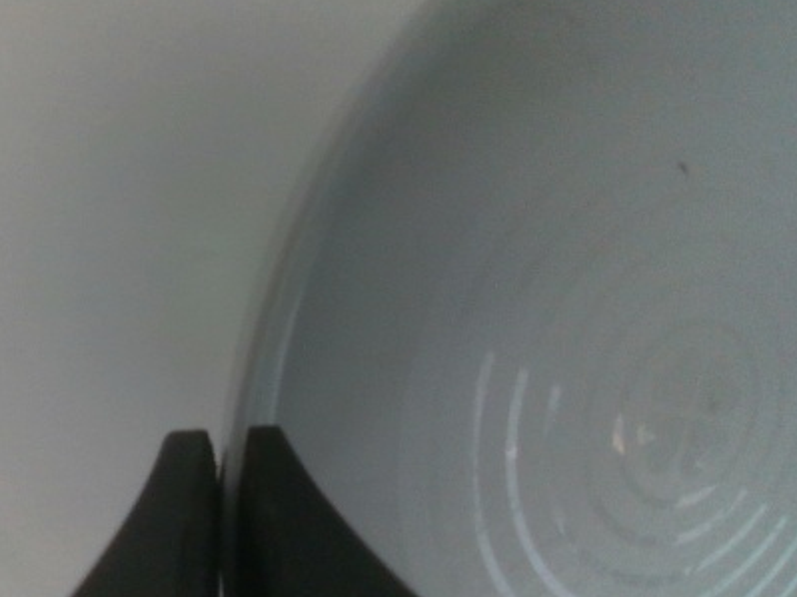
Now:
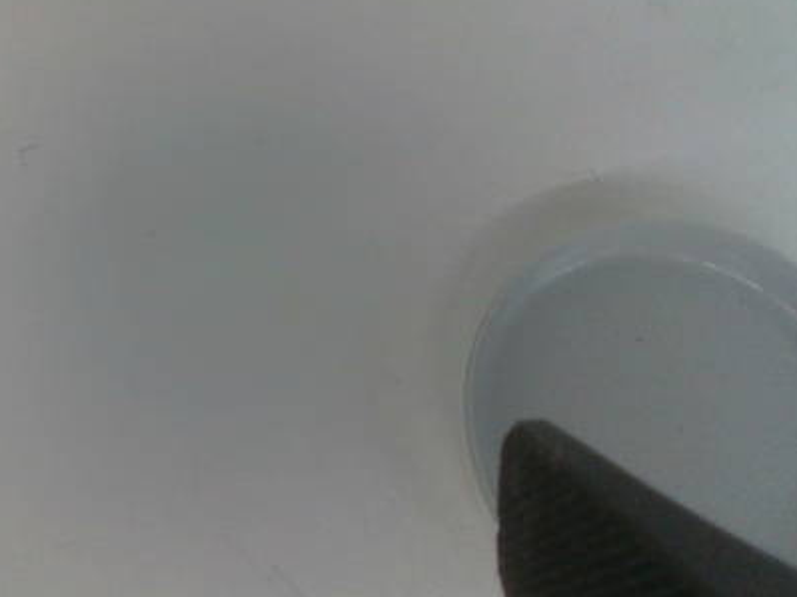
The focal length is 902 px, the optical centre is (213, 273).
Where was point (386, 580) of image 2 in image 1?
hidden
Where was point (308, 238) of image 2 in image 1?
out of view
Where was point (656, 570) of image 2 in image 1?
on the gripper
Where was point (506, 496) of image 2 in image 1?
on the gripper
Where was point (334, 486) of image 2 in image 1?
[69, 395]
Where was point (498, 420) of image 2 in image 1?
[311, 309]
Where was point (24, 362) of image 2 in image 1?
out of view
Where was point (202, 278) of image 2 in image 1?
out of view
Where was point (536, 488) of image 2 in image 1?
on the gripper
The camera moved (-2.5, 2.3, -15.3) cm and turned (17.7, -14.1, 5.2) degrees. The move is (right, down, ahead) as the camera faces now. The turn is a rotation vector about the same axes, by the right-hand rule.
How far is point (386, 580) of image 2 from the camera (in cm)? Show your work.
Same point in image 1: hidden, so can't triangulate
Estimated depth ~ 38.3 cm
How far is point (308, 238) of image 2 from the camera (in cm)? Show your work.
Same point in image 1: out of view, so can't triangulate
Estimated depth ~ 43.6 cm
